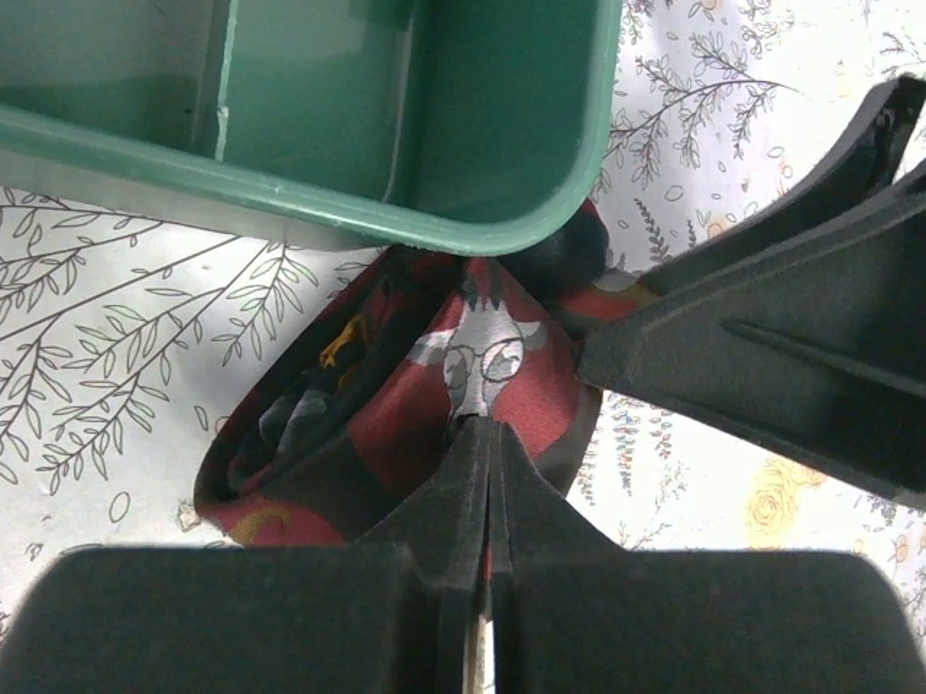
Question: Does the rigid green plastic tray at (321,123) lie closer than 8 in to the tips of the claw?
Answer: yes

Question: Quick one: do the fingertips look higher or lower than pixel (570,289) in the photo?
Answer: lower

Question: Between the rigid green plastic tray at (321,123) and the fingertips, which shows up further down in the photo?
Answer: the fingertips

